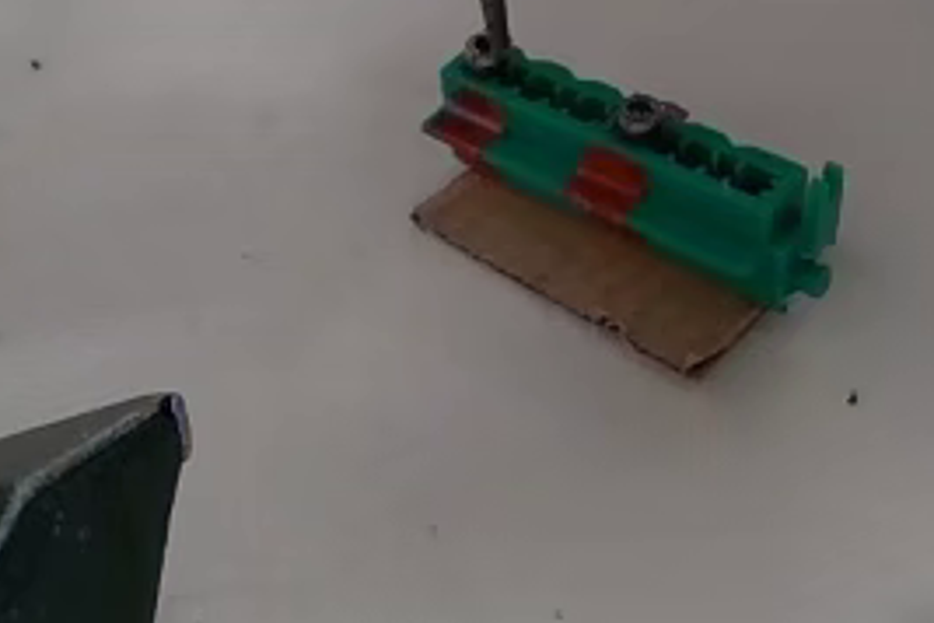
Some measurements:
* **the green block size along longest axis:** 4.6 cm.
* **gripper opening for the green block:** 1.3 cm.
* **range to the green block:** 14.2 cm.
